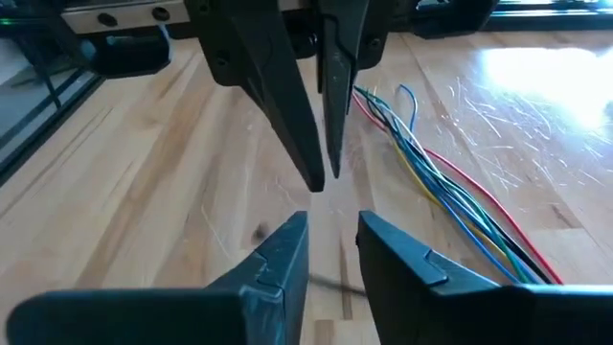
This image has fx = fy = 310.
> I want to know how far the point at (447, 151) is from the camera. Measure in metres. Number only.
0.252
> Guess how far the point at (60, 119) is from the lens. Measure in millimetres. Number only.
301
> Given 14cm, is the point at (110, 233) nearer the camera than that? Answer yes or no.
no
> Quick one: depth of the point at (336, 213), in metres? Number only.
0.208
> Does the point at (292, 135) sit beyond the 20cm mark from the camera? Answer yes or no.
no
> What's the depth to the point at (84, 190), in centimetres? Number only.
23.0
